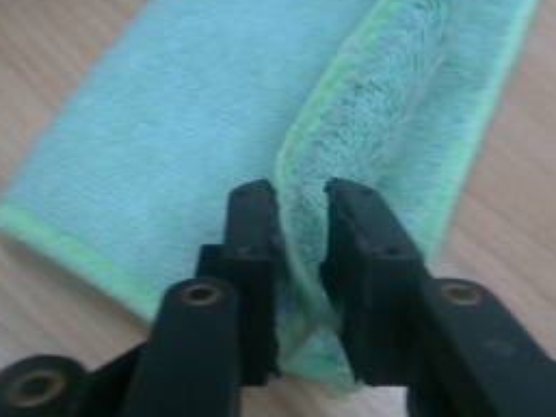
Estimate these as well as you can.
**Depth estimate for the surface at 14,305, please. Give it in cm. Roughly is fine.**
I'd say 13 cm.

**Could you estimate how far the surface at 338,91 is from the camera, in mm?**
Maybe 126 mm.

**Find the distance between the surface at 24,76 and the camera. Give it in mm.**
Depth: 160 mm.

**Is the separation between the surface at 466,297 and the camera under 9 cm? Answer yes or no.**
Yes.

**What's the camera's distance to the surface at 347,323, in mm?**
Somewhere near 84 mm.

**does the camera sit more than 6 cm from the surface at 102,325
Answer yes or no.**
Yes.

